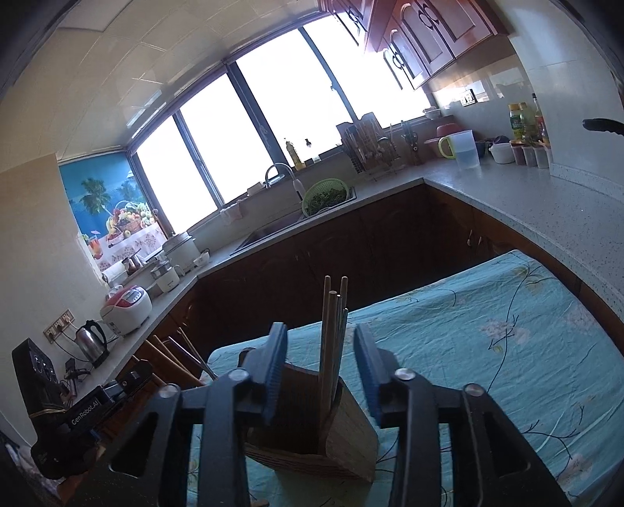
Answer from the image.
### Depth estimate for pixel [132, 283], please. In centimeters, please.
approximately 138.5 cm

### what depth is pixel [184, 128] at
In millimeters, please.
approximately 1512 mm

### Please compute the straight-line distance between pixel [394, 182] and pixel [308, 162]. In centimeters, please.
approximately 70.5 cm

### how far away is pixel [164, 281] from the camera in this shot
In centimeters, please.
approximately 137.2 cm

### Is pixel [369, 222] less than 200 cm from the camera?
yep

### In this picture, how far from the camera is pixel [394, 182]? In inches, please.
approximately 45.3 in

